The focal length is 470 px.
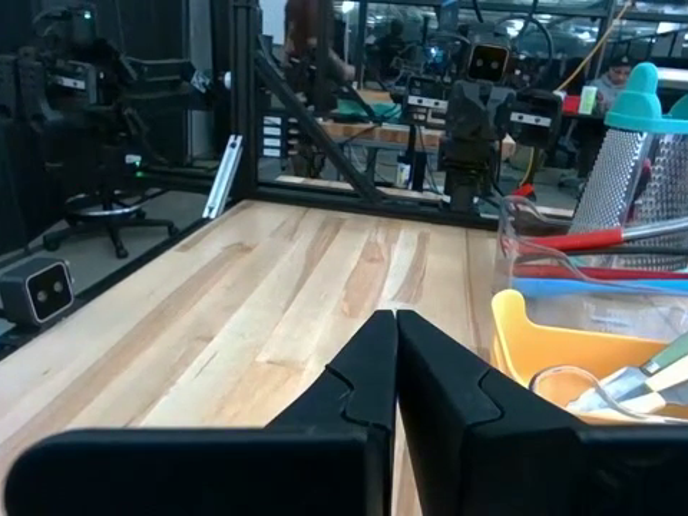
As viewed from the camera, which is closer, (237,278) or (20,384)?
(20,384)

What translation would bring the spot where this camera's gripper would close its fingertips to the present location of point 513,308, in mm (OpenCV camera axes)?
(116, 21, 245)

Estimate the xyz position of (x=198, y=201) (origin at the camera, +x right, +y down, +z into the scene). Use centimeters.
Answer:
(-26.8, -10.5, 87.2)

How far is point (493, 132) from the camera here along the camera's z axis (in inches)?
22.21

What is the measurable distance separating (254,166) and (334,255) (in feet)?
0.963

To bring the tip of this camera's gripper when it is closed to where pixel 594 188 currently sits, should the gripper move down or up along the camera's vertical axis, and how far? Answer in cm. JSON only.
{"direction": "up", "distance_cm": 10.6}

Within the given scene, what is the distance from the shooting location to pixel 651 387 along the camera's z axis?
1.033 feet

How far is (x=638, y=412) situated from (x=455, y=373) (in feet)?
1.009

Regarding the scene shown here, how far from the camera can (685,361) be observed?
1.053ft

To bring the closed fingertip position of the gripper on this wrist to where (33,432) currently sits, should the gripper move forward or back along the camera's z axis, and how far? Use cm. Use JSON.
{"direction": "forward", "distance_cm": 20.6}

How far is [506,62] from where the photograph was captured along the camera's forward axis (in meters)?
0.541

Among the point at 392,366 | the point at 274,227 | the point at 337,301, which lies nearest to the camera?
the point at 392,366

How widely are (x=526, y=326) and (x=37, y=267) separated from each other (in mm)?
416

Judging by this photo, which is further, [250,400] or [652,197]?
[652,197]

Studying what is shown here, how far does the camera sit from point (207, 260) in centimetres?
58.9

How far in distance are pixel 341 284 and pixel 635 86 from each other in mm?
407

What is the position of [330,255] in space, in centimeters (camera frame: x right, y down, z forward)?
(-1.7, -0.3, 61.9)

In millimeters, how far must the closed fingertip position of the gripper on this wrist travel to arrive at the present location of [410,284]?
447

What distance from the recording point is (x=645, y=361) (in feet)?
1.166

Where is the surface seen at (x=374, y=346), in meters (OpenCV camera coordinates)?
(0.006, 0.016, 0.085)

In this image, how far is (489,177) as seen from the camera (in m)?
0.718

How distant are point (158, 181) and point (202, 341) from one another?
1.890 ft

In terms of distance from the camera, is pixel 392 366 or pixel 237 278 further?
pixel 237 278

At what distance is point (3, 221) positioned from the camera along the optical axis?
8.256 feet

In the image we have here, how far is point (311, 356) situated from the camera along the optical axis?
0.408 meters

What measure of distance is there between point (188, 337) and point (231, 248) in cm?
21.5

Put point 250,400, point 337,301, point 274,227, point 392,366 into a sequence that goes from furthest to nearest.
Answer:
point 274,227, point 337,301, point 250,400, point 392,366
